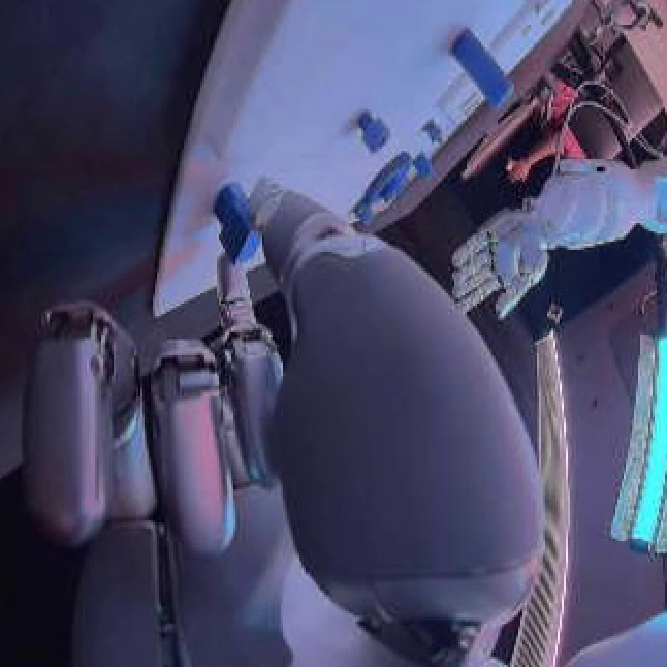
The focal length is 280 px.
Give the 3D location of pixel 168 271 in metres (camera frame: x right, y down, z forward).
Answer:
(-0.088, -0.026, 0.131)

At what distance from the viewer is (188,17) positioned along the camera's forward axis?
4.7 centimetres

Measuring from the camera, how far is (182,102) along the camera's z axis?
0.068 m

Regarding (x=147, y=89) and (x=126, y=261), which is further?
(x=126, y=261)

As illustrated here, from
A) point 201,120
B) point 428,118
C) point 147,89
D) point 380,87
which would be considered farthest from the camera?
point 428,118

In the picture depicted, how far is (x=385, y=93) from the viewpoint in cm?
11.8

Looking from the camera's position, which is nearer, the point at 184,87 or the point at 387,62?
the point at 184,87

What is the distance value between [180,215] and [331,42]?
0.083 m

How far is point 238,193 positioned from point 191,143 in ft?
0.114

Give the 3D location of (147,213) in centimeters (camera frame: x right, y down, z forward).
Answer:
(-7.6, -3.9, 9.3)

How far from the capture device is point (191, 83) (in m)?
0.065

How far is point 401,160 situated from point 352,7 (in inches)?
8.46

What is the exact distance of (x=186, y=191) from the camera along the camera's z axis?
9.5 cm

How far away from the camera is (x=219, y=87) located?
0.067m

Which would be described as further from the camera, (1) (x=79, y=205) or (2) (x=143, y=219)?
(2) (x=143, y=219)

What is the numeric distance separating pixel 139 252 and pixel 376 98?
0.129 m

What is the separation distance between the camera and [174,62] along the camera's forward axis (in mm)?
55

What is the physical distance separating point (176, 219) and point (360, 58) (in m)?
0.092

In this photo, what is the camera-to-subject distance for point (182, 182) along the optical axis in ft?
0.295

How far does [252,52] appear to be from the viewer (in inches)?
2.29

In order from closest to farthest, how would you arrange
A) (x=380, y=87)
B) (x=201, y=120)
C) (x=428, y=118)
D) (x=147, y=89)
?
(x=147, y=89)
(x=201, y=120)
(x=380, y=87)
(x=428, y=118)

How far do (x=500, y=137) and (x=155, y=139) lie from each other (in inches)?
71.31

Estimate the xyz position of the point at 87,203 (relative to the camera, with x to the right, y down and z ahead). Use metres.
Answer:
(-0.081, -0.034, 0.065)
